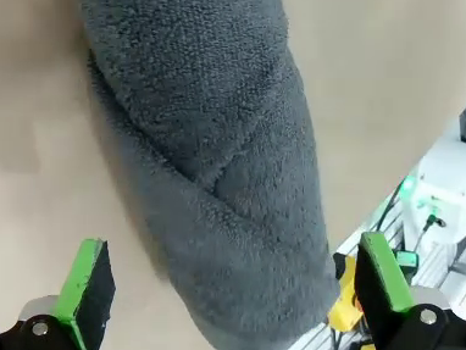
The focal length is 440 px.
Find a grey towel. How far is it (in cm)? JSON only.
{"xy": [199, 89], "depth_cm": 15.3}
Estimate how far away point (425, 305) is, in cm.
9.6
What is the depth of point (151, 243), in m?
0.24
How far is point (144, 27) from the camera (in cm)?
14.8
